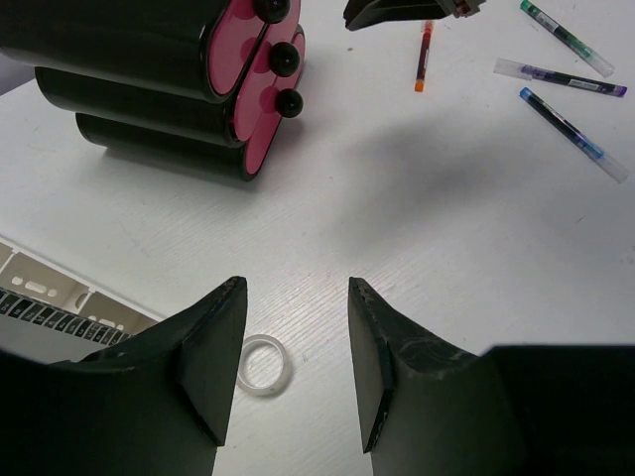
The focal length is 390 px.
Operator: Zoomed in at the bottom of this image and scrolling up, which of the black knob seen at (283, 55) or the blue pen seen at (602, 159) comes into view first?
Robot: the blue pen
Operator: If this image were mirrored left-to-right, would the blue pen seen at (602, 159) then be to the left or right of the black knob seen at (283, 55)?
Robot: left
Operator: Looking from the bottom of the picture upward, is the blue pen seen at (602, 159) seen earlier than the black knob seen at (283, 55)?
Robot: yes
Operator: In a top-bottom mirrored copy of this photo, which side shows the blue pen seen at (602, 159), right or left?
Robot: right
